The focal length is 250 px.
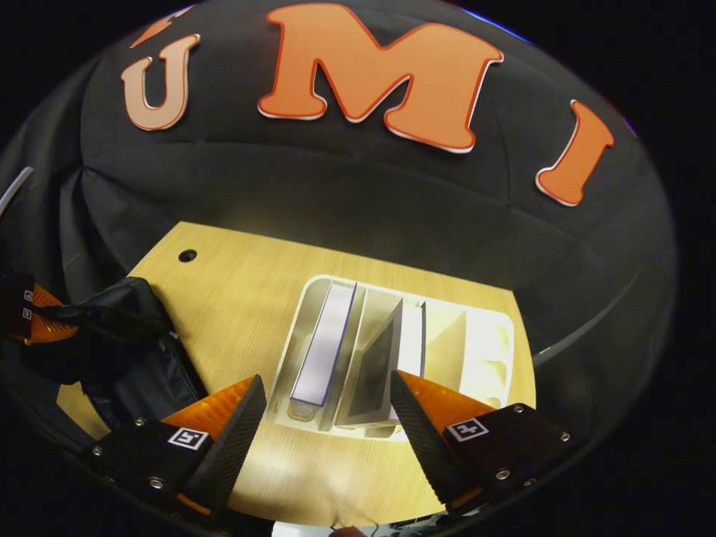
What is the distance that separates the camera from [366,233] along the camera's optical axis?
0.569 metres

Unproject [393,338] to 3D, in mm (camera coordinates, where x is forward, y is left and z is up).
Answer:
(259, -42, -89)

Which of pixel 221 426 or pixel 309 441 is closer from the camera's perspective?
pixel 221 426

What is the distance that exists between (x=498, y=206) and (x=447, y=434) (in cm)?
48.6

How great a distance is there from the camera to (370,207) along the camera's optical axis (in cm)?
49.5

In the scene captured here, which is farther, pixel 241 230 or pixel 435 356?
pixel 241 230

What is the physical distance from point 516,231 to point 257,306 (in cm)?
61.0

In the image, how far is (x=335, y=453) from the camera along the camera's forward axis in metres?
0.279

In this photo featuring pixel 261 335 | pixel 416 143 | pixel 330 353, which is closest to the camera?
pixel 330 353

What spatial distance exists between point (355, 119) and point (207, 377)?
566 millimetres

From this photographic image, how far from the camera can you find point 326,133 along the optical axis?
1.152ft

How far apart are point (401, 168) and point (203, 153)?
420 mm

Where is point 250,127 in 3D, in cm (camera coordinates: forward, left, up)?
(34.2, 18.3, 30.3)

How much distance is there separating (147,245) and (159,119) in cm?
62.2

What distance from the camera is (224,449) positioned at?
0.056m

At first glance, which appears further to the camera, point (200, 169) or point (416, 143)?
point (200, 169)

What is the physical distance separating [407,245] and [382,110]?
0.362 metres

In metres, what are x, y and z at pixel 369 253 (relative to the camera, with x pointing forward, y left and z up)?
(0.636, -0.031, 0.046)

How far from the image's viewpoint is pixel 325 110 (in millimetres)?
311

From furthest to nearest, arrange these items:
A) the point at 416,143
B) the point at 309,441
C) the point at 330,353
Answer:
the point at 416,143 > the point at 309,441 > the point at 330,353

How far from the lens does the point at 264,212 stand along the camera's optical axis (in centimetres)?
54.8

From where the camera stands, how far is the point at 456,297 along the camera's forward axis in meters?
0.601

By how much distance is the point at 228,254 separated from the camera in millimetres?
569
